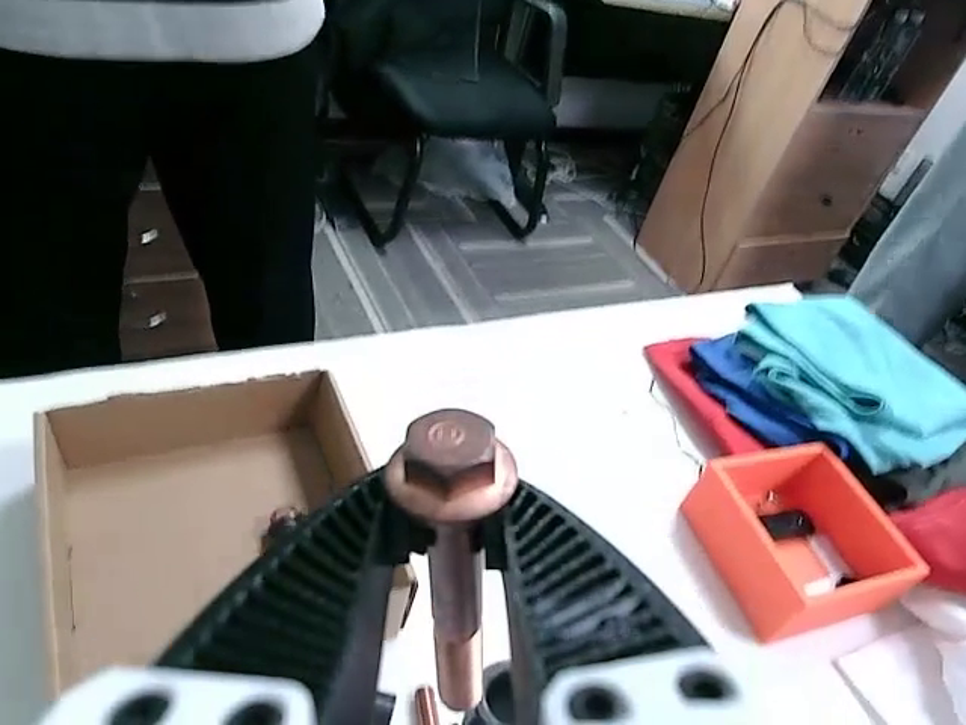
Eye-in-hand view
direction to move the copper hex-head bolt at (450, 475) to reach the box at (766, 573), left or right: right
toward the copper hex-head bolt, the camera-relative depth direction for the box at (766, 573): closer
